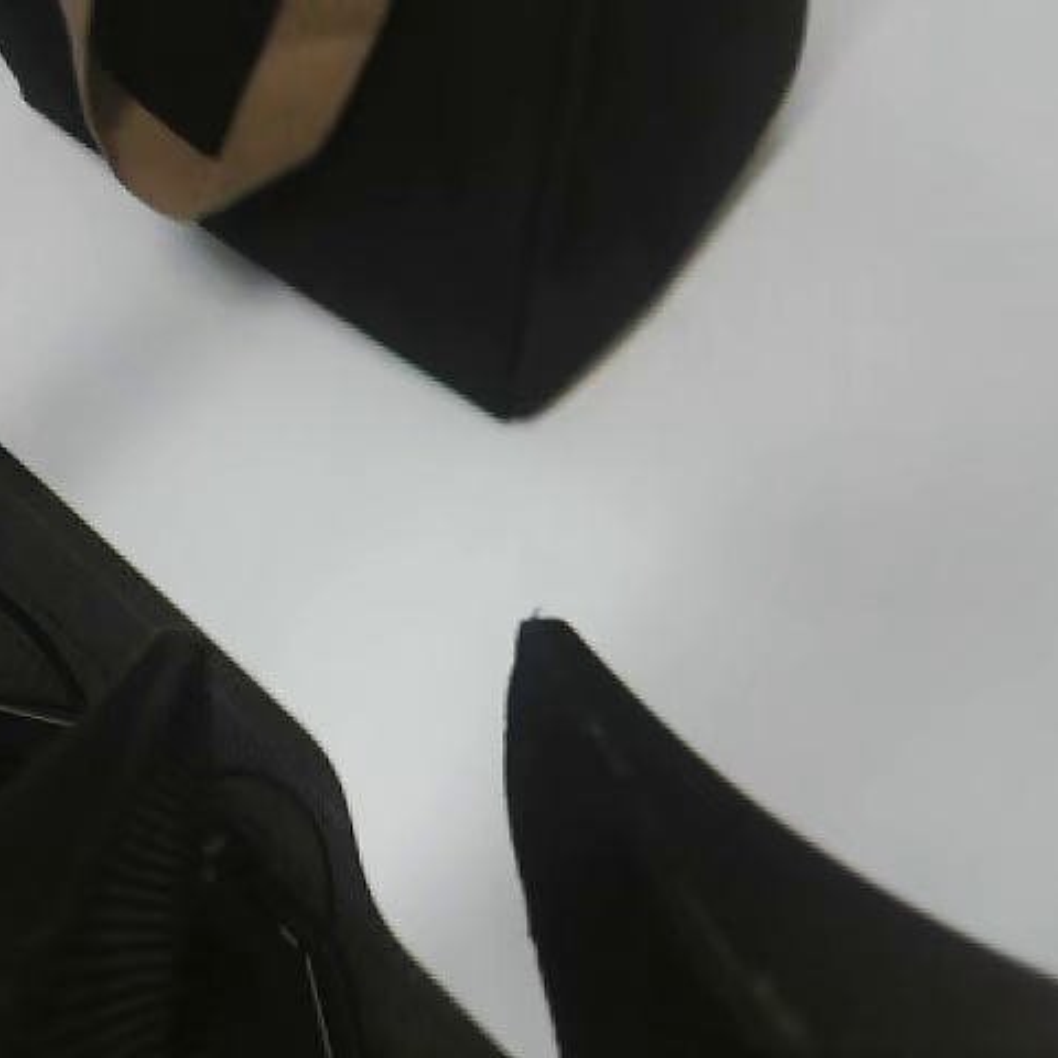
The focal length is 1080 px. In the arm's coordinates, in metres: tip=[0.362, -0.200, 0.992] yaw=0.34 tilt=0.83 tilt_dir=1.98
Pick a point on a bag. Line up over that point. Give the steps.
Bag: at (543, 179)
Going straight down, the gripper lands at: (411, 862)
Gap right in the picture ≈ 0.041 m
Gap up in the picture ≈ 0.152 m
Picture right, in the arm's axes = (cos(yaw), sin(yaw)) = (cos(0.34), sin(0.34)) = (0.943, 0.333)
Picture up, in the arm's axes = (-sin(yaw), cos(yaw)) = (-0.333, 0.943)
Move = gap right · picture right + gap up · picture up = 0.041 · (0.943, 0.333) + 0.152 · (-0.333, 0.943) = (-0.012, 0.157) m
New position = tip + move = (0.362, -0.200) + (-0.012, 0.157) = (0.350, -0.043) m
Length of the move = √((-0.012)² + 0.157²) = 0.157 m
Lined up before the move (within 0.02 m)? 0.157 ≥ 0.02, so no
